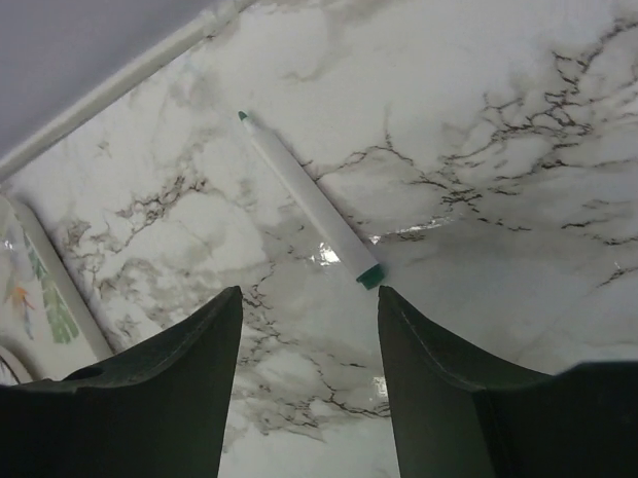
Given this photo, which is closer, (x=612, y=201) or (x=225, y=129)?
(x=612, y=201)

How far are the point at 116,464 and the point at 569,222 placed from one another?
149mm

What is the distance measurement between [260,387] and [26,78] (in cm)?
25.0

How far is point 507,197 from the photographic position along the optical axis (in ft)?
0.493

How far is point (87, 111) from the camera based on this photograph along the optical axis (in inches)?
11.81

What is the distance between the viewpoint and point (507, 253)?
0.153 m

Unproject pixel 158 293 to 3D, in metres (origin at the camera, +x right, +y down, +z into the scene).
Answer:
(-0.111, 0.038, 0.282)

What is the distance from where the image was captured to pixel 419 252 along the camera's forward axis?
6.80 inches

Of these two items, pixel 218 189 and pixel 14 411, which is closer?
pixel 14 411

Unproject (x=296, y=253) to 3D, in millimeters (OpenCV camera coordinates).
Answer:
(-11, 7, 210)

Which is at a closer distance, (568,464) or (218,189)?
(568,464)

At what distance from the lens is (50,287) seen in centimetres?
36.3

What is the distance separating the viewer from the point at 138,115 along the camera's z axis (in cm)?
26.6

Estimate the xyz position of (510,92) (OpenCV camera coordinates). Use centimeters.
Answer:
(6.9, -5.3, 14.5)

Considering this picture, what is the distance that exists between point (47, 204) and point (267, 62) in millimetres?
267

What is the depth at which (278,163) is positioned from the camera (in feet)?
0.656

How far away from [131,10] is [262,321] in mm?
183

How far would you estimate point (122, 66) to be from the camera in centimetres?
27.0

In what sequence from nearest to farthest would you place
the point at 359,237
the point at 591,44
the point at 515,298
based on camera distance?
the point at 591,44 < the point at 515,298 < the point at 359,237

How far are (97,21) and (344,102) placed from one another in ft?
0.488

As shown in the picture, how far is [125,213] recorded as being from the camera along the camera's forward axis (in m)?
0.291

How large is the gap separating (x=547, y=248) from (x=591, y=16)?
0.077m

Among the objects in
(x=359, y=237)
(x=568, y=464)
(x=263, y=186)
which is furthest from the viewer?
(x=263, y=186)
